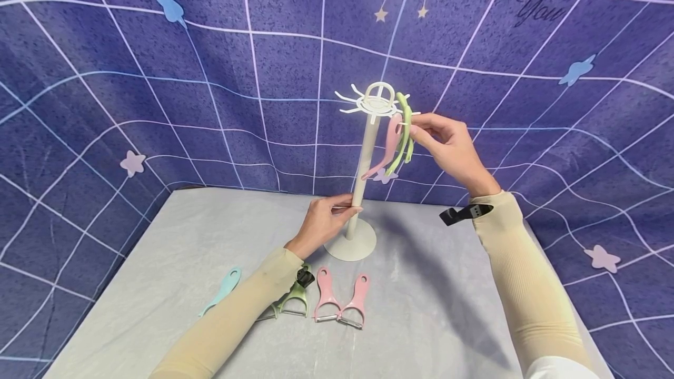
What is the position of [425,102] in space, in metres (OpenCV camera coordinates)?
(0.141, -0.165, 0.429)

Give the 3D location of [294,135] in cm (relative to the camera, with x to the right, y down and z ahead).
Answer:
(-10.0, -12.2, 51.0)

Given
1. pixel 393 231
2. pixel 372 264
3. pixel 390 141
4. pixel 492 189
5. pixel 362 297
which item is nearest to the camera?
pixel 390 141

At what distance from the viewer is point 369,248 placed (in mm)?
610

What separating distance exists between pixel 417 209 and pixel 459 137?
0.385 meters

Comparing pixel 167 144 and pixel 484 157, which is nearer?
pixel 484 157

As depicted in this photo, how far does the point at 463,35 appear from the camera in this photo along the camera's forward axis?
0.336 metres

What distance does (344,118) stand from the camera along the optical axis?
0.504 metres

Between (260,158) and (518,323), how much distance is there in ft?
1.944

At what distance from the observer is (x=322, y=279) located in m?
0.547

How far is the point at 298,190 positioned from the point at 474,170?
1.502 ft

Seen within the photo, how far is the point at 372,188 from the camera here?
0.682 m

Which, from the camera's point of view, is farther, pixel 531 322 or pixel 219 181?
pixel 219 181

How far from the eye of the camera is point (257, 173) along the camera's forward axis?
0.644m

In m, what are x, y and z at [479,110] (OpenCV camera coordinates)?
(0.236, -0.151, 0.435)

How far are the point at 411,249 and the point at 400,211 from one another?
13.0cm

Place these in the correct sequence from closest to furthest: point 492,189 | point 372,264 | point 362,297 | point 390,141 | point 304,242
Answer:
point 390,141 → point 492,189 → point 304,242 → point 362,297 → point 372,264

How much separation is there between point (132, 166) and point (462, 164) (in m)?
0.680

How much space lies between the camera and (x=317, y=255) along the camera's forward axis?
23.25 inches

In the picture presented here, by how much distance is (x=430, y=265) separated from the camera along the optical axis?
1.959 feet

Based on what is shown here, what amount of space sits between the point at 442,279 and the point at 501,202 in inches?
12.05

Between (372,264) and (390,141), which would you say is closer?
(390,141)

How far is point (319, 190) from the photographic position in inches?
26.80
